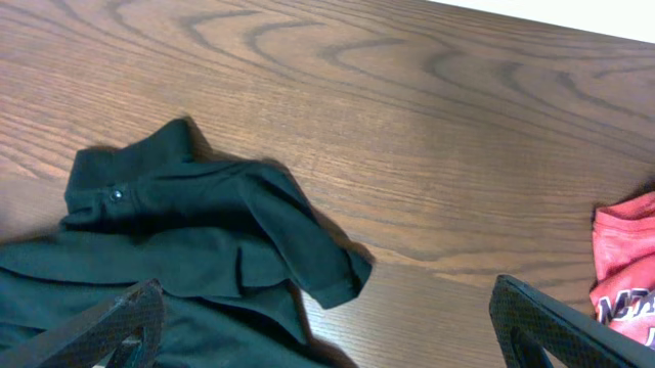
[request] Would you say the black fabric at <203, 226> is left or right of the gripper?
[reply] Left
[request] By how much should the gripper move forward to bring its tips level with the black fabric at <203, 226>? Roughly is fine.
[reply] Approx. 0.26 meters
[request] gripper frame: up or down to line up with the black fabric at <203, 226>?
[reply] Down
